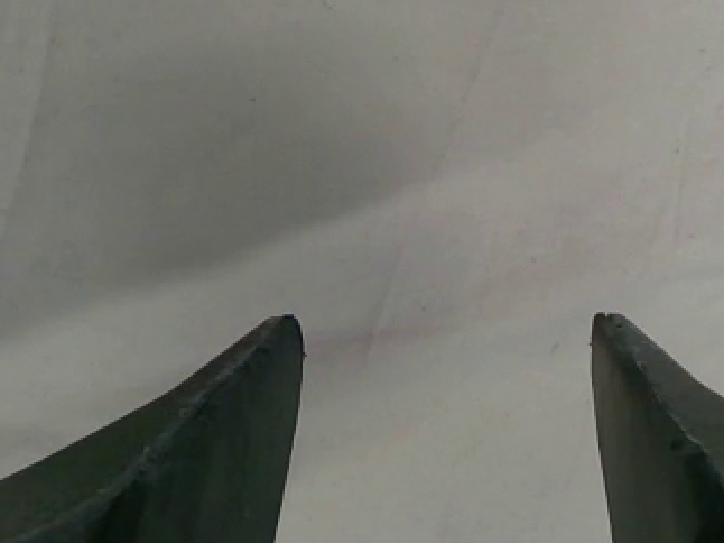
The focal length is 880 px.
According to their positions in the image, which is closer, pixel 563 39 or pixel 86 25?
pixel 86 25

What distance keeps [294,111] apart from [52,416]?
0.250ft

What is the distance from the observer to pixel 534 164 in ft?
0.615

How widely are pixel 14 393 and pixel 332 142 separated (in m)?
0.076

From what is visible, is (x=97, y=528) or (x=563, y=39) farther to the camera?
(x=563, y=39)

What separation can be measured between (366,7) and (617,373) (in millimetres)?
82

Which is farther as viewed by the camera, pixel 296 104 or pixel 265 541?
pixel 296 104

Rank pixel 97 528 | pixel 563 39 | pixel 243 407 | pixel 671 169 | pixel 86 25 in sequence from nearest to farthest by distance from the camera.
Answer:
1. pixel 97 528
2. pixel 243 407
3. pixel 86 25
4. pixel 563 39
5. pixel 671 169

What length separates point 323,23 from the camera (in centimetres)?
15.9

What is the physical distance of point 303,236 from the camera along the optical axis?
0.180 metres

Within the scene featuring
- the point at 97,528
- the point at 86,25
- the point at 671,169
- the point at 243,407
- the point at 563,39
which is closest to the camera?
the point at 97,528

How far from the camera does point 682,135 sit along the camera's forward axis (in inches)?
7.70

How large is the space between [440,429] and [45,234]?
0.335 ft

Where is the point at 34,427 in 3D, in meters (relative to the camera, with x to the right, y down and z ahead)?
(-0.062, 0.029, 0.184)

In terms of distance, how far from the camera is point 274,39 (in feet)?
0.518

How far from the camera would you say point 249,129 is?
0.165m

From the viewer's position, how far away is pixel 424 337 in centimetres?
20.2

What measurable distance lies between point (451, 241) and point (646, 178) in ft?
0.164

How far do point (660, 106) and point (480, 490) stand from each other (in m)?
0.109

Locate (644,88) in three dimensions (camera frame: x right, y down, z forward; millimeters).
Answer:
(63, -41, 186)

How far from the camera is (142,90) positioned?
0.514 ft

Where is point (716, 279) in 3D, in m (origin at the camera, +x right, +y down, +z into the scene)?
(0.094, 0.002, 0.222)

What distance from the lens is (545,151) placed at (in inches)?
7.35
